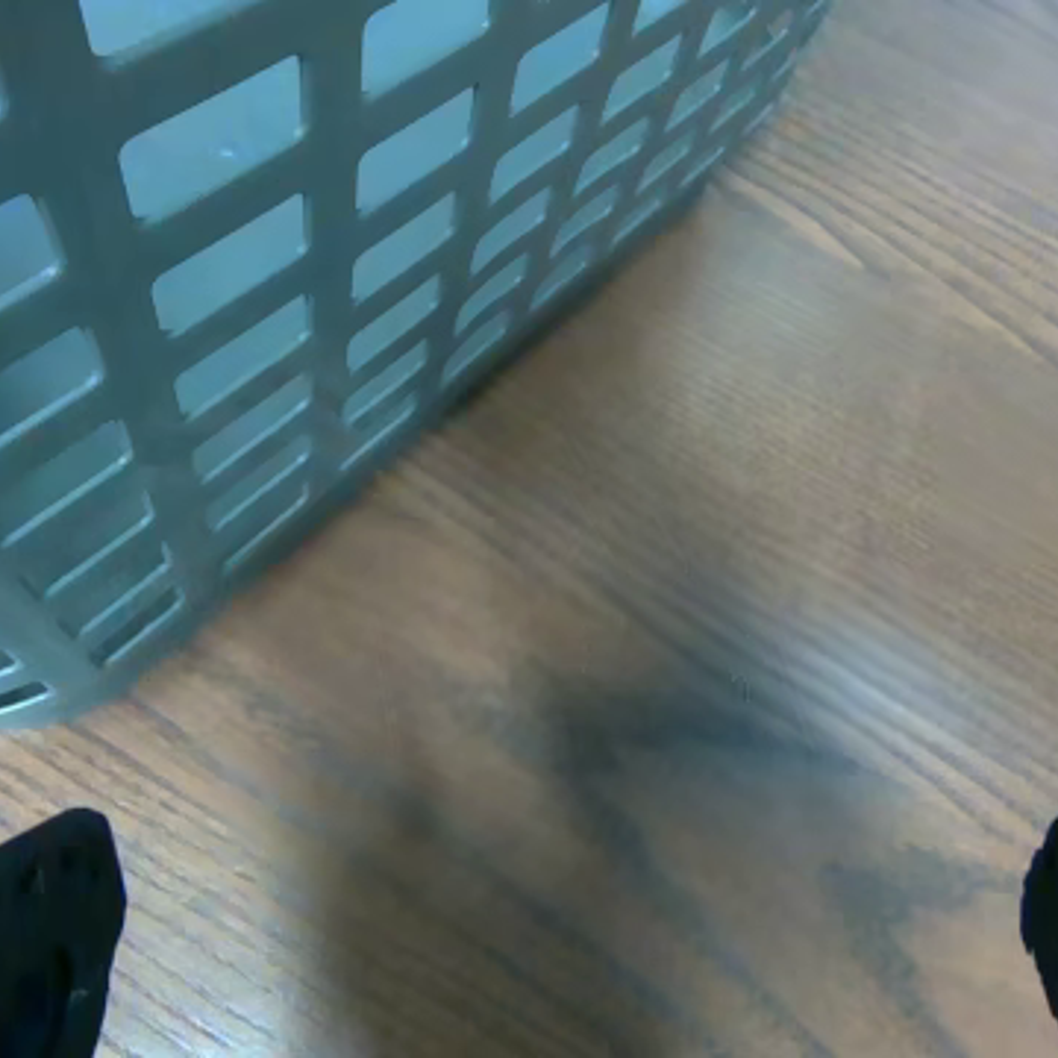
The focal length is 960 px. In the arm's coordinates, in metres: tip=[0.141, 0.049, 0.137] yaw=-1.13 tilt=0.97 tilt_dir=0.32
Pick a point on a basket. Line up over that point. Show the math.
Basket: pixel (213, 295)
Where the gripper would land: (451, 978)
Gap right in the picture: about -0.050 m
Gap up in the picture: about 0.082 m
Picture right, in the arm's axes = (cos(yaw), sin(yaw)) = (cos(-1.13), sin(-1.13)) = (0.427, -0.904)
Picture up, in the arm's axes = (-sin(yaw), cos(yaw)) = (0.904, 0.427)
Move = gap right * picture right + gap up * picture up = -0.050 * (0.427, -0.904) + 0.082 * (0.904, 0.427) = (0.053, 0.080) m
Goal = tip + move = (0.141, 0.049) + (0.053, 0.080) = (0.194, 0.129) m
Length of the move = sqrt(0.053^2 + 0.080^2) = 0.096 m
Lined up before the move (within 0.02 m)? 0.096 >= 0.02, so no
